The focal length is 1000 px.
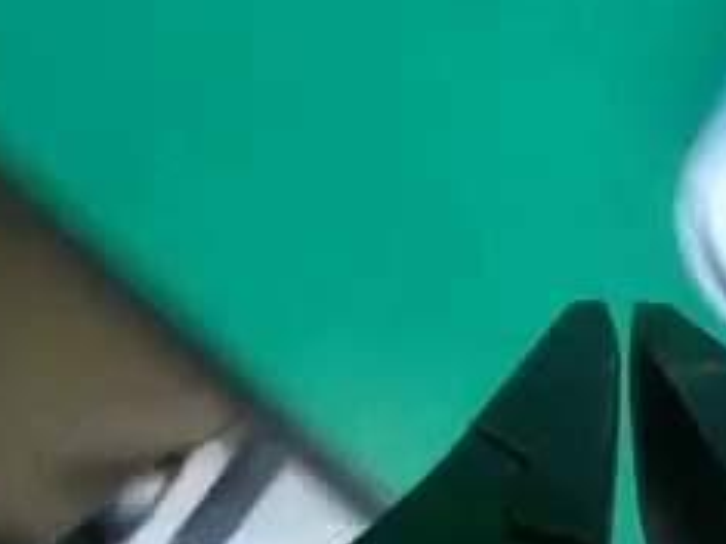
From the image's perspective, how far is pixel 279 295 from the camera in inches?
11.60

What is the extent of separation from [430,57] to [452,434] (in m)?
0.116

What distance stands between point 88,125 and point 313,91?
72 millimetres

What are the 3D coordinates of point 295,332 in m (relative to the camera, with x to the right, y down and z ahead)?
(-0.018, 0.017, 0.300)

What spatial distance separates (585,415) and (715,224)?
122 millimetres

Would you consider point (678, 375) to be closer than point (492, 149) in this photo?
Yes

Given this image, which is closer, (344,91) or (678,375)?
(678,375)

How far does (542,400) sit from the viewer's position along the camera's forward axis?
80 mm

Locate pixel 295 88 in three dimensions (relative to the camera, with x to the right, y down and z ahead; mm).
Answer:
(-16, -46, 255)

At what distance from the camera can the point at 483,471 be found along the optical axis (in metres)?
0.069

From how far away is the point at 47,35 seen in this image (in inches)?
11.00

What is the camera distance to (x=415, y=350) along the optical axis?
284 mm

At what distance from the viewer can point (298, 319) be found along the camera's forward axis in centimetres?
29.7

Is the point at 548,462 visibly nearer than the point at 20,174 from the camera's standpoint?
Yes

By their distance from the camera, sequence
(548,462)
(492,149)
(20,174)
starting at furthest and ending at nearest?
(20,174) → (492,149) → (548,462)

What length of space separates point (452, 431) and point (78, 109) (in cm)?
13.7

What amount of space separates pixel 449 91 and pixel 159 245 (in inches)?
4.25

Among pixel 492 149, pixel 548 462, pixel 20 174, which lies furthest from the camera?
pixel 20 174

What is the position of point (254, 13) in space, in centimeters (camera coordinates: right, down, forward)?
(-2.5, -6.3, 24.8)

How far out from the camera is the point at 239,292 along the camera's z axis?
11.81 inches

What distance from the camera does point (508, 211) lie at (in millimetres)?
247

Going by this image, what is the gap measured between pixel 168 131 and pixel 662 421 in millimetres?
216

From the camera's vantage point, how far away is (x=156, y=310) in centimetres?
31.6
